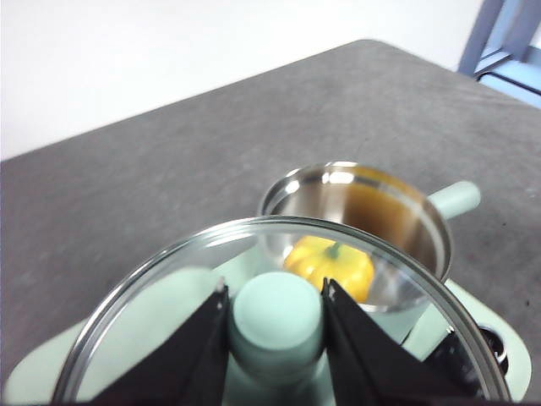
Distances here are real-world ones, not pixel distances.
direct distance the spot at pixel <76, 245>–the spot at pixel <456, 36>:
134.6 centimeters
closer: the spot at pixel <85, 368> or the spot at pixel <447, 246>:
the spot at pixel <85, 368>
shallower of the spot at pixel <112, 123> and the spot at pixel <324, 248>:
the spot at pixel <324, 248>
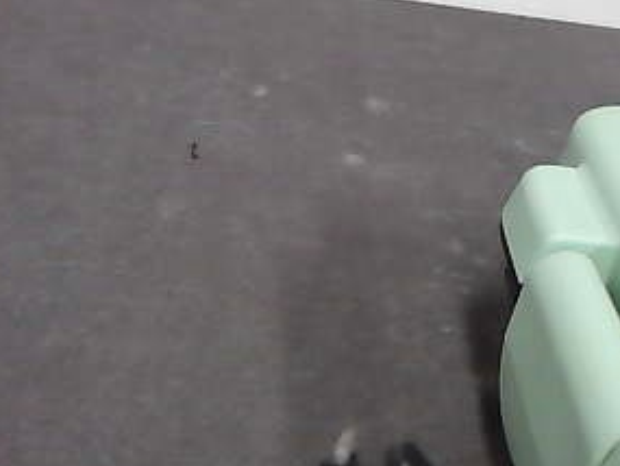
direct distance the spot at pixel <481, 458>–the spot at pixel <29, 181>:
22.4 centimeters
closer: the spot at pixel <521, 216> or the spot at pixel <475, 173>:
the spot at pixel <521, 216>
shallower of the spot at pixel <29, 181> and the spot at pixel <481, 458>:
the spot at pixel <481, 458>
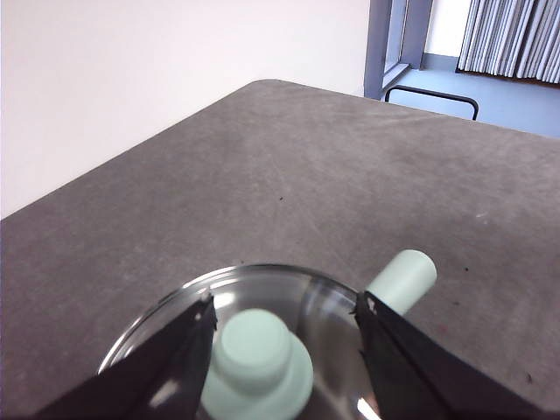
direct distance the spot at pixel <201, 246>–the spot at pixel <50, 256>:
17.4 centimeters
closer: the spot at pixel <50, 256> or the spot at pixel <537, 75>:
the spot at pixel <50, 256>
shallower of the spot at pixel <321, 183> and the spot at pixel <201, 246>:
the spot at pixel <201, 246>
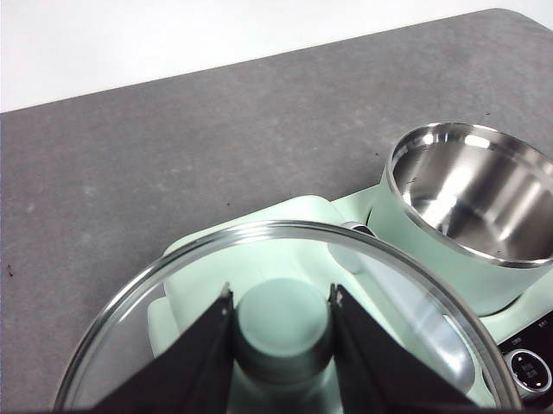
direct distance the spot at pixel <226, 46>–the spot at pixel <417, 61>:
34.7 centimeters
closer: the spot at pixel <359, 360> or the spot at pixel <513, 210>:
the spot at pixel <359, 360>
